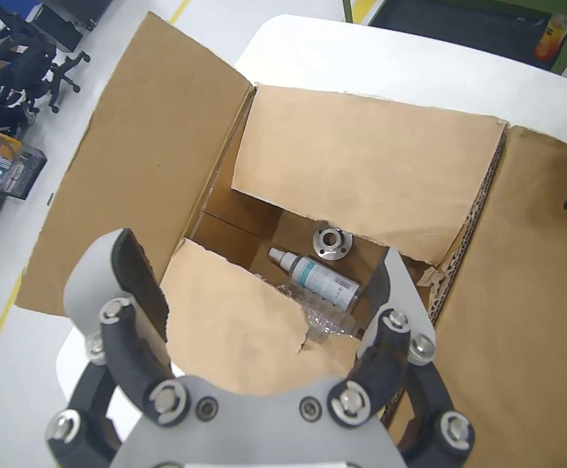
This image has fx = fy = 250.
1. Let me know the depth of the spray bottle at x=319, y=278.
32.8cm
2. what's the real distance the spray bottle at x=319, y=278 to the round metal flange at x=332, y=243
6.2cm
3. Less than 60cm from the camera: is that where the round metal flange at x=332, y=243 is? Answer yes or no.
Yes
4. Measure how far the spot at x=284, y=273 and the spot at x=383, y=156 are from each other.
21.7cm
